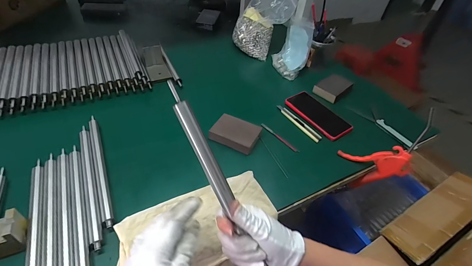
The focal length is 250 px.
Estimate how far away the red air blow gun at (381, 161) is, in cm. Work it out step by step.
Edges: (341, 156), (408, 151)
Real size ~ 14.4 cm
Size in the image = sqrt((408 - 341)**2 + (156 - 151)**2) = 67 px
Depth = focal length * real size / size in the image = 250 * 14.4 / 67 = 53.7 cm
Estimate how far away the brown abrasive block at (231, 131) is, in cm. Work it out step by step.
Edges: (213, 124), (256, 143)
Real size ~ 10.2 cm
Size in the image = sqrt((256 - 213)**2 + (143 - 124)**2) = 47 px
Depth = focal length * real size / size in the image = 250 * 10.2 / 47 = 54.3 cm
